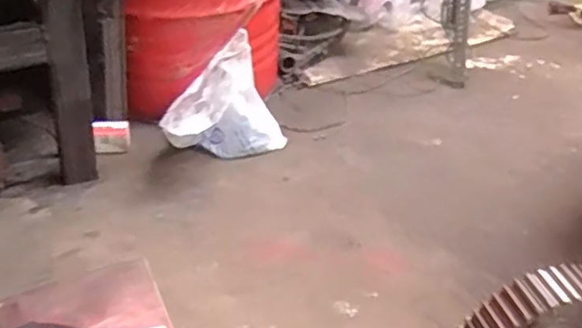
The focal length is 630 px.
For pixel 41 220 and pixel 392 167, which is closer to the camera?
pixel 41 220

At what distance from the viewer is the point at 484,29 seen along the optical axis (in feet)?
7.823

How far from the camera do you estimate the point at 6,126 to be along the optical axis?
66.96 inches

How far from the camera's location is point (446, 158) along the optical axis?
164.9 cm

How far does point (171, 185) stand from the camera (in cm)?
145.7

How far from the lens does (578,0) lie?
101.45 inches

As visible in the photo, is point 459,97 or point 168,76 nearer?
point 168,76

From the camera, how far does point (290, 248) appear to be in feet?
4.326

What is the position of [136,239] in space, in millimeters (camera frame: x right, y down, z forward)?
(-317, 155, 1298)

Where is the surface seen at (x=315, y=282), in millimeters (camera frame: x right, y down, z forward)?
(49, 232, 1238)

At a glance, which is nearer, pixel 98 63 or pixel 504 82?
pixel 98 63

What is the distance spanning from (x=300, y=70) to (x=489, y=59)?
669 millimetres

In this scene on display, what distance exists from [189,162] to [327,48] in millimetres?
776

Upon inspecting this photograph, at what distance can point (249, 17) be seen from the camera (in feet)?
5.447

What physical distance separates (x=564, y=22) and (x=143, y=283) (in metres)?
2.115

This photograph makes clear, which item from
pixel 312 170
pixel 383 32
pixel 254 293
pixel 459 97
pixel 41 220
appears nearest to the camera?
pixel 254 293

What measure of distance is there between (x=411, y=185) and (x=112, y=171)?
73.7 centimetres

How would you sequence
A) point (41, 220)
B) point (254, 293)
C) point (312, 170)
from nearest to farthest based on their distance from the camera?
1. point (254, 293)
2. point (41, 220)
3. point (312, 170)

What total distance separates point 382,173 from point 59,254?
0.787 metres

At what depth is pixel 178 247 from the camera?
1.288 m

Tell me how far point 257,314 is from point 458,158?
76.6 cm

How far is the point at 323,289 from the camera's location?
48.32 inches

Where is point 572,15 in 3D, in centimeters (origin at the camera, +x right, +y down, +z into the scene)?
(113.2, -59.6, 254.1)
